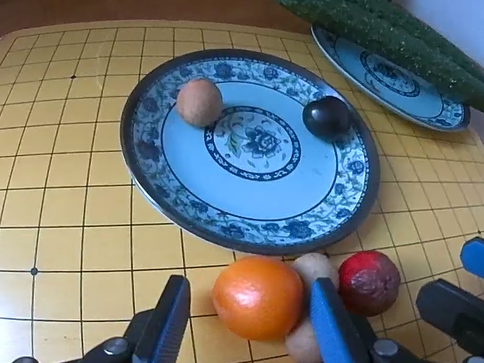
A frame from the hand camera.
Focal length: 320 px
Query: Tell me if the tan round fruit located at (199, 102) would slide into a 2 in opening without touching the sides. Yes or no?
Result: yes
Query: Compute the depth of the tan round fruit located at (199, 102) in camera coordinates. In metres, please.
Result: 0.163 m
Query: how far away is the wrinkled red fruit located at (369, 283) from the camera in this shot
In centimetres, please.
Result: 12.7 cm
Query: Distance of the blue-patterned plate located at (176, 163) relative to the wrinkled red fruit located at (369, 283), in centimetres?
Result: 10.9 cm
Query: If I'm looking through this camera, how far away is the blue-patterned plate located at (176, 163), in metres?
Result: 0.162 m
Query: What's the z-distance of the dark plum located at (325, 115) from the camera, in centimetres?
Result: 18.0 cm
